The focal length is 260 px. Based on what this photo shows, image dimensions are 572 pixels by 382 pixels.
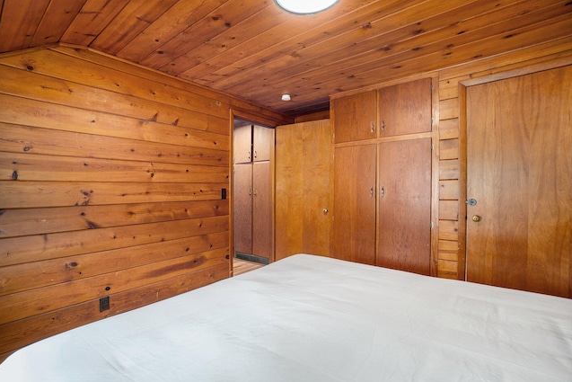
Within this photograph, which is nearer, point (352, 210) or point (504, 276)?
point (504, 276)

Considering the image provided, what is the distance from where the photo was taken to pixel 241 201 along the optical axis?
14.1 feet

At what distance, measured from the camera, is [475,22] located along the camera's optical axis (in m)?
1.72

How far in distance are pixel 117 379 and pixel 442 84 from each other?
9.51 feet

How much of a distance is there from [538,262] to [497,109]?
1229 mm

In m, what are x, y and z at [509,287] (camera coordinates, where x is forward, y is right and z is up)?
(2.10, 1.77, -0.76)

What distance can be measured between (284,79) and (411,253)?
2102mm

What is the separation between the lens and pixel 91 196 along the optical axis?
202 centimetres

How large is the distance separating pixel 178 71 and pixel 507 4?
247 centimetres

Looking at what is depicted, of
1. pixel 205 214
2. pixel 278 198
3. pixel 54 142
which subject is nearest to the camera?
pixel 54 142

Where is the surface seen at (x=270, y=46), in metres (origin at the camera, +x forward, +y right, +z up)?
(2.00, -0.12, 1.09)

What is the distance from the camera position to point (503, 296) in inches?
46.3

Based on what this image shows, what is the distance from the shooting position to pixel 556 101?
6.39ft

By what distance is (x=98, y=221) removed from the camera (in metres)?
2.06

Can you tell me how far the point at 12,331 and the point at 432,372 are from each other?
2.40 meters

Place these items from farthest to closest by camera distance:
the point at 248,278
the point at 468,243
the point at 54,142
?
the point at 468,243
the point at 54,142
the point at 248,278

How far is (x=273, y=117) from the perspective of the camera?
146 inches

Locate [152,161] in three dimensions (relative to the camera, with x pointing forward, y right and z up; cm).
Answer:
(239, -121, 27)

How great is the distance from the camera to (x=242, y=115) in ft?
10.7

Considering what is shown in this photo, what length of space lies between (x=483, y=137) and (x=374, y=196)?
1043 millimetres

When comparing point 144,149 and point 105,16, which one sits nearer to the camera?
point 105,16

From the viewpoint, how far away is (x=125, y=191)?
7.25ft

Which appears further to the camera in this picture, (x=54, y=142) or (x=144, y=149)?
(x=144, y=149)
